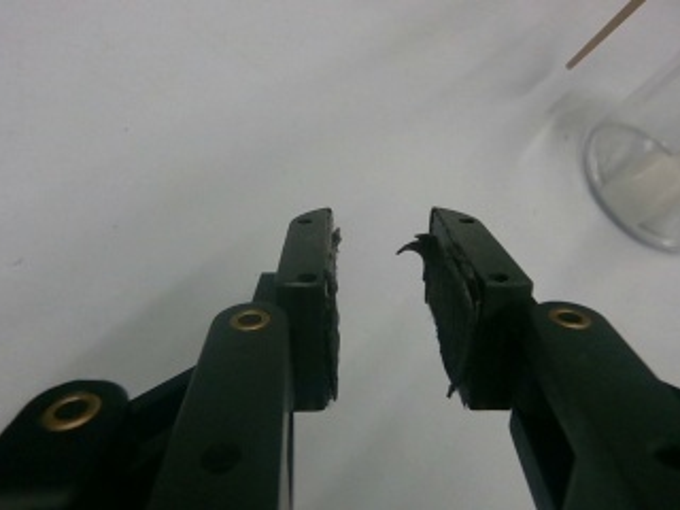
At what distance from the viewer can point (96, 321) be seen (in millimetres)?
141

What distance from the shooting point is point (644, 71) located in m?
0.28

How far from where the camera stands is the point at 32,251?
0.475ft

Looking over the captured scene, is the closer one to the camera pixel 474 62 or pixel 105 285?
pixel 105 285

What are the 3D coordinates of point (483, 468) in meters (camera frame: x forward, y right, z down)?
(0.152, 0.048, 0.071)

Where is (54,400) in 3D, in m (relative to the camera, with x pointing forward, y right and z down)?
(0.061, -0.038, 0.019)

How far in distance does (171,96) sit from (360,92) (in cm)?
8.1

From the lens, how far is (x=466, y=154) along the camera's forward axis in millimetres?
209

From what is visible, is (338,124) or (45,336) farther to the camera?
(338,124)

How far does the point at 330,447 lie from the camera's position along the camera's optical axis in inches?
5.62

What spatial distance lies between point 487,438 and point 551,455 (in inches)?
3.99

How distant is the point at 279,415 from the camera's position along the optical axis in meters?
0.06

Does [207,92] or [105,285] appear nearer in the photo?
[105,285]

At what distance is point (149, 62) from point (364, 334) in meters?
0.14

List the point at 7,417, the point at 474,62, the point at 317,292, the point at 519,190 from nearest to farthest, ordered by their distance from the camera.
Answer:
the point at 317,292, the point at 7,417, the point at 519,190, the point at 474,62

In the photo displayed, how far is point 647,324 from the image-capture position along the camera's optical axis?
0.644 feet

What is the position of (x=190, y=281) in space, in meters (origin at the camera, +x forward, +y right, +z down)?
(0.154, -0.050, 0.009)

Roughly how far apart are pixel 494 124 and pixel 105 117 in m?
0.17

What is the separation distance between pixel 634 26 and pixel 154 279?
13.20 inches

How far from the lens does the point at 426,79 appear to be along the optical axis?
22.3cm

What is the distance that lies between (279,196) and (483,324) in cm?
11.5

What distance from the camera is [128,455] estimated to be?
0.194 ft

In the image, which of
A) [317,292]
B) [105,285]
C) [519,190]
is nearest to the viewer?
[317,292]
